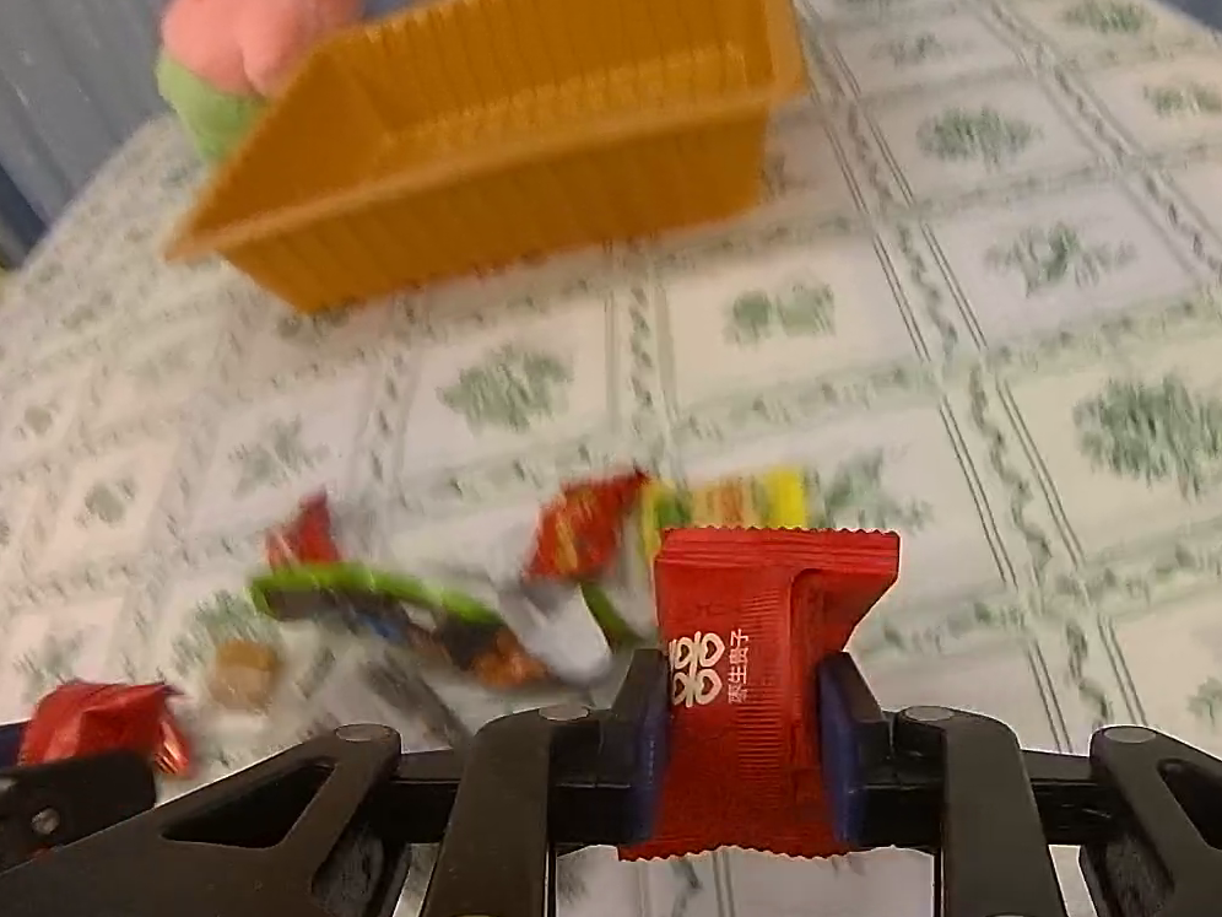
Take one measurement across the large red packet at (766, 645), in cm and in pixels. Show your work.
Physical size ≈ 4.6 cm
Opposite edges: (744, 846), (780, 531)
Apparent size = √((780 - 744)² + (846 - 531)²) = 317 px
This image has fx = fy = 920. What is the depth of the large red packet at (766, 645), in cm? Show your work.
Distance from the camera = focal length × physical size / apparent size = 920 × 4.6 / 317 = 13.4 cm
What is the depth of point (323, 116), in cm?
43.0
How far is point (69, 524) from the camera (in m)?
0.326
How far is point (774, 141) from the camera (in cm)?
38.2
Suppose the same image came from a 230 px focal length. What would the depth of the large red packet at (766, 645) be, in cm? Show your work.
Distance from the camera = focal length × physical size / apparent size = 230 × 4.6 / 317 = 3.3 cm
